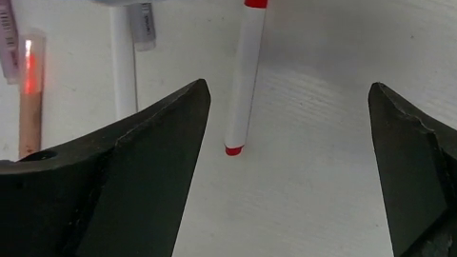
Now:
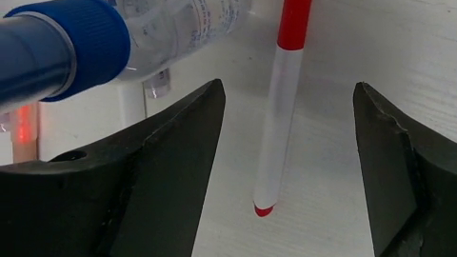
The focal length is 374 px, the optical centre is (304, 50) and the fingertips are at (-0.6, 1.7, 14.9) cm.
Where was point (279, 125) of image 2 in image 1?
[245, 76]
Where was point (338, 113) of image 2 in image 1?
[299, 66]
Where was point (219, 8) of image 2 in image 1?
out of view
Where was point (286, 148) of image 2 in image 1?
[252, 96]
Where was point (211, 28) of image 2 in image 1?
out of view
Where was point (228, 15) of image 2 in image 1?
out of view
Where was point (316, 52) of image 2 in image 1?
[277, 10]
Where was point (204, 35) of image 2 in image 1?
out of view
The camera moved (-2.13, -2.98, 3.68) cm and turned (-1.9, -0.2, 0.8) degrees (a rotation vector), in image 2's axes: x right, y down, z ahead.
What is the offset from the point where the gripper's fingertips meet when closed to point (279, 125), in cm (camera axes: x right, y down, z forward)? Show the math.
Same point in image 1: (245, 76)
Lens distortion: small
Without the rotation = (245, 76) rotated by (1.9, 0.2, -0.8) degrees = (247, 64)
Parallax in y = 64 - 125 = -61 px
Pixels from centre = 64 - 50 = 14 px
Depth = (focal length · move down - pixels from centre · move ahead) / parallax = (374 · (-2.98) - 14 · 3.68) / (-61) = (-1114.52 - 51.52) / (-61) = -1166.04 / (-61) = 19.1 cm
Right of the camera = (x - centre x) · depth / focal length = (279 - 304) · 19.1 / 374 = -1.3 cm
Down from the camera = (y - centre y) · depth / focal length = (125 - 50) · 19.1 / 374 = 3.8 cm
Offset = (right, down, depth) - fingertips = (-1.3, 3.8, 19.1) - (-0.6, 1.7, 14.9) = (-0.7, 2.1, 4.2) cm
If I closed now, would that point be between the fingertips? no
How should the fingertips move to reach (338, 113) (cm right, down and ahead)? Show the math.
Same point in image 1: (299, 66)
Lens distortion: small
Without the rotation = (299, 66) rotated by (1.9, 0.2, -0.8) degrees = (300, 54)
Parallax in y = 54 - 113 = -59 px
Pixels from centre = 54 - 50 = 4 px
Depth = (focal length · move down - pixels from centre · move ahead) / parallax = (374 · (-2.98) - 4 · 3.68) / (-59) = (-1114.52 - 14.72) / (-59) = -1129.24 / (-59) = 19.1 cm
Right of the camera = (x - centre x) · depth / focal length = (338 - 304) · 19.1 / 374 = 1.7 cm
Down from the camera = (y - centre y) · depth / focal length = (113 - 50) · 19.1 / 374 = 3.2 cm
Offset = (right, down, depth) - fingertips = (1.7, 3.2, 19.1) - (-0.6, 1.7, 14.9) = (2.3, 1.5, 4.2) cm
If I closed now, would that point be between the fingertips? no
